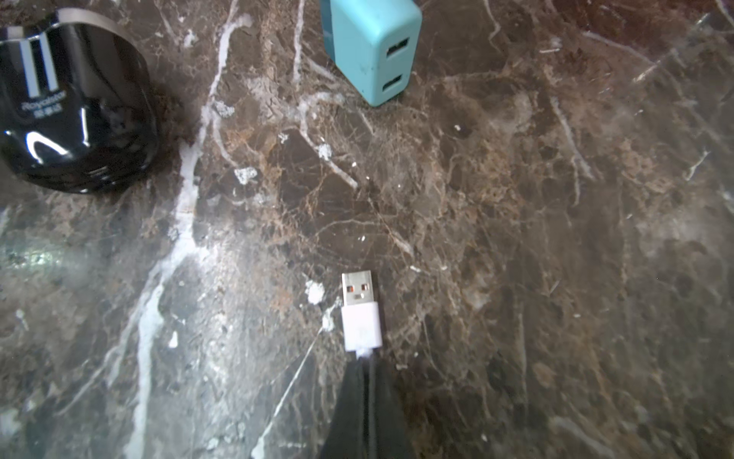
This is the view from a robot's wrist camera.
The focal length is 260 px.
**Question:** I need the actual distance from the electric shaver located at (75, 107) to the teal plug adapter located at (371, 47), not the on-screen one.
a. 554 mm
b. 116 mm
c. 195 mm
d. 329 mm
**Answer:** b.

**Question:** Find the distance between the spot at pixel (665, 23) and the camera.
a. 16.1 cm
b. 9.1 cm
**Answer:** a.

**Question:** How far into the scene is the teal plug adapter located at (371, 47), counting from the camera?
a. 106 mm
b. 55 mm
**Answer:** a.

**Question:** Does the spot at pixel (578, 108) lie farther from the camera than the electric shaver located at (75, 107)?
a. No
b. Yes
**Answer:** b.

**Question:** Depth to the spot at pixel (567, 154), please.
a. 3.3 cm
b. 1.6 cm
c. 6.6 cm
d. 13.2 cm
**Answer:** d.

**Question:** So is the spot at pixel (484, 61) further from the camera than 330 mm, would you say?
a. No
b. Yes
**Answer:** a.

